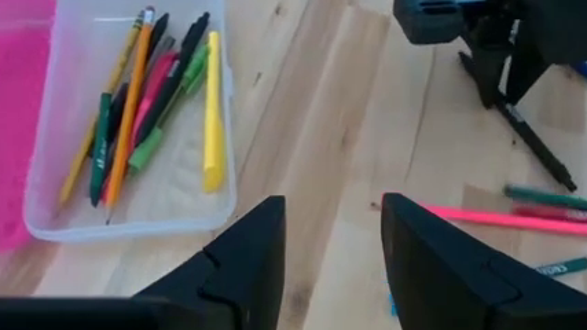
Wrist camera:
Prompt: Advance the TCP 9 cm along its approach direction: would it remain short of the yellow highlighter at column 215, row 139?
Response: Yes

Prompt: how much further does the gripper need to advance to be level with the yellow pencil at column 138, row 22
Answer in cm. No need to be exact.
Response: About 29 cm

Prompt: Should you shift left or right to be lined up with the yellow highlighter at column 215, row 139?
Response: Left

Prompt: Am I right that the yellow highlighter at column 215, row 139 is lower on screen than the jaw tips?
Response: No

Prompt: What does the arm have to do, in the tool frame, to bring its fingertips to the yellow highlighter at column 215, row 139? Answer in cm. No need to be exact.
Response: 7 cm left, then 6 cm down, then 21 cm forward

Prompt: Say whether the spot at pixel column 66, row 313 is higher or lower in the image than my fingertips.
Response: Lower

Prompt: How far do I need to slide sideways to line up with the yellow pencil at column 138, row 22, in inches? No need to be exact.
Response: 6 in left

